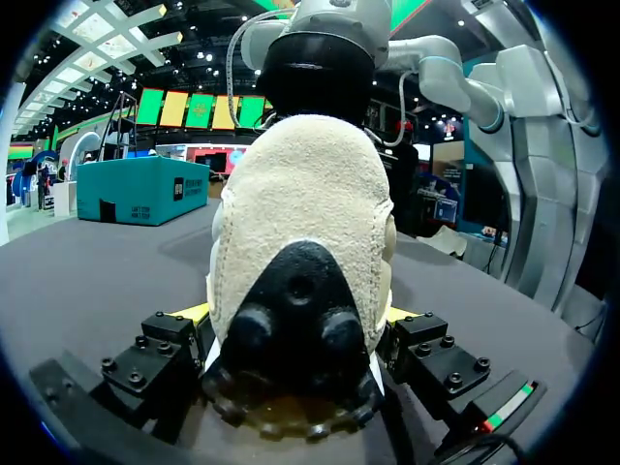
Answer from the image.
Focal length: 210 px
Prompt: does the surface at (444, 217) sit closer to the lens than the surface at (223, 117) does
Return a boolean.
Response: True

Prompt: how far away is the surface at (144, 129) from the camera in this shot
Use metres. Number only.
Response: 4.04

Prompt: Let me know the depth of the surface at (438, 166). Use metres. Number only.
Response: 4.27

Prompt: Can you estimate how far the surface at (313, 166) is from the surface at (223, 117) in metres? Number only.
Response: 5.69

